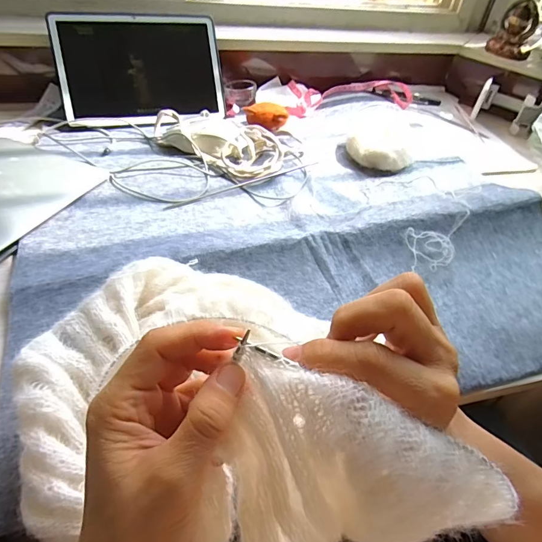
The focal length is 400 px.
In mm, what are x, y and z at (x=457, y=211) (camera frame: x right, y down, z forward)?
(221, -70, 475)

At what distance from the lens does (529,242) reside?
491 millimetres

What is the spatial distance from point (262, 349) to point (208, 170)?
41.2 centimetres

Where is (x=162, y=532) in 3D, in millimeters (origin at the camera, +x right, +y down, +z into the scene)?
(-43, 105, 162)

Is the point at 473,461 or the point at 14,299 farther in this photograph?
the point at 14,299

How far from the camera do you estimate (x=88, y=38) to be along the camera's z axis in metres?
0.589

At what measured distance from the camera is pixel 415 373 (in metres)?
0.178

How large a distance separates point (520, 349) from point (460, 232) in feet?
0.502

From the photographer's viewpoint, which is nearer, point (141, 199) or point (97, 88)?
point (141, 199)

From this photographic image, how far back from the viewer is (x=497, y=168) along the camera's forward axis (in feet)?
2.044

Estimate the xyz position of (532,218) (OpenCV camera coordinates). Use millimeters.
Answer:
(328, -65, 503)

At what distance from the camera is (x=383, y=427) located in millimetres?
166

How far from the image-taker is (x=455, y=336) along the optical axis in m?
0.377

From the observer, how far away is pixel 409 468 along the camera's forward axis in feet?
0.545

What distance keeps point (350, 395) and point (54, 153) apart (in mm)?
516

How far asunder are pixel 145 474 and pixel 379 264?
33.7 centimetres

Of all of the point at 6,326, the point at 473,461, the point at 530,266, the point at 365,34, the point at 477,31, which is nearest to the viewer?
the point at 473,461

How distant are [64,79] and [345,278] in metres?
0.508

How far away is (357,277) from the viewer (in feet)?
1.401

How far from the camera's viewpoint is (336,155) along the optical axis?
606 mm

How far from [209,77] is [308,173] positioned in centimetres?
24.9

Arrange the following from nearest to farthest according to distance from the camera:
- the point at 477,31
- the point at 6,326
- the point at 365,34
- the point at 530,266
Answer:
the point at 6,326 → the point at 530,266 → the point at 365,34 → the point at 477,31

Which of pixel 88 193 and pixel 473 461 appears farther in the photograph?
pixel 88 193
